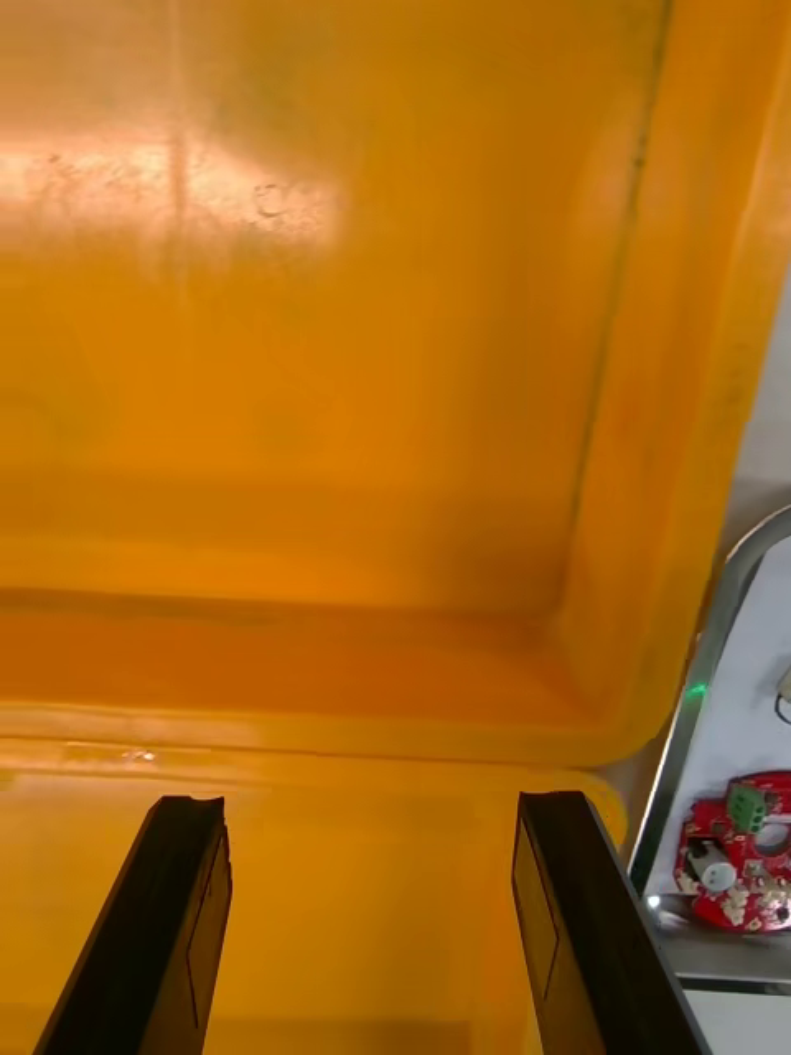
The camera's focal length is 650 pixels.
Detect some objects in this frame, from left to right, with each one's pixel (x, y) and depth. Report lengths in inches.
- yellow plastic bin: [373, 910]; 13.1 in
- yellow plastic bin: [379, 378]; 9.4 in
- red circuit board: [760, 899]; 12.4 in

